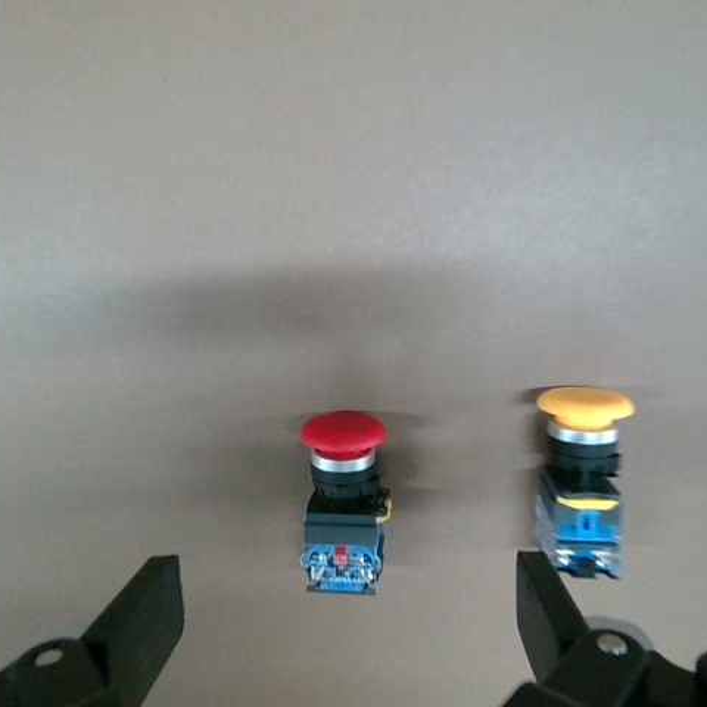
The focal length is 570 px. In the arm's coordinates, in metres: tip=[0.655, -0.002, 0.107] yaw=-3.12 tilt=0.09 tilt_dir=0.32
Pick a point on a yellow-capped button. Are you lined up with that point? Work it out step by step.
Yellow-capped button: at (578, 408)
Going straight down, the gripper lands at: (377, 463)
Gap right in the picture ≈ 0.084 m
Gap up in the picture ≈ 0.026 m
Picture right, in the arm's axes = (cos(yaw), sin(yaw)) = (cos(-3.12), sin(-3.12)) = (-1.000, -0.022)
Picture up, in the arm's axes = (-sin(yaw), cos(yaw)) = (0.022, -1.000)
Move = gap right × picture right + gap up × picture up = 0.084 × (-1.000, -0.022) + 0.026 × (0.022, -1.000) = (-0.083, -0.028) m
New position = tip + move = (0.655, -0.002) + (-0.083, -0.028) = (0.572, -0.030) m
Distance to move = √((-0.083)² + (-0.028)²) = 0.088 m
Lined up (within 0.02 m)? 0.088 ≥ 0.02, so no
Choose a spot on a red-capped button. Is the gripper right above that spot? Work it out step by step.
Red-capped button: at (342, 435)
Going straight down, the gripper lands at: (377, 463)
Gap right in the picture ≈ -0.014 m
Gap up in the picture ≈ 0.014 m
Picture right, in the arm's axes = (cos(yaw), sin(yaw)) = (cos(-3.12), sin(-3.12)) = (-1.000, -0.022)
Picture up, in the arm's axes = (-sin(yaw), cos(yaw)) = (0.022, -1.000)
Move = gap right × picture right + gap up × picture up = -0.014 × (-1.000, -0.022) + 0.014 × (0.022, -1.000) = (0.014, -0.014) m
New position = tip + move = (0.655, -0.002) + (0.014, -0.014) = (0.669, -0.016) m
Distance to move = √(0.014² + (-0.014)²) = 0.01980 m
Lined up (within 0.02 m)? 0.01980 < 0.02, so yes
